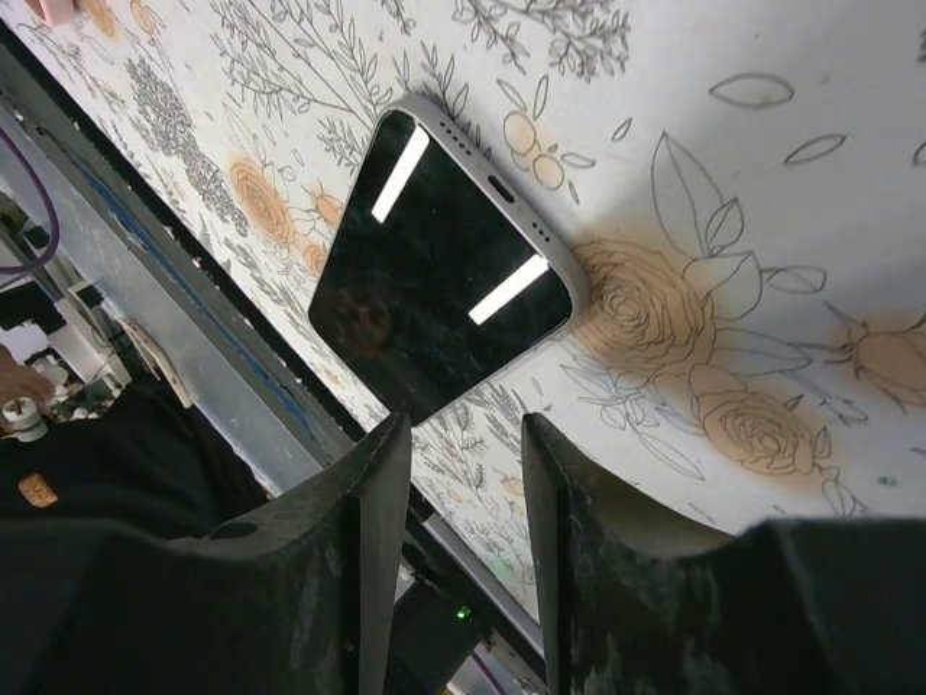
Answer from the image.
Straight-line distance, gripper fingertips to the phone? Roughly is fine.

2 inches

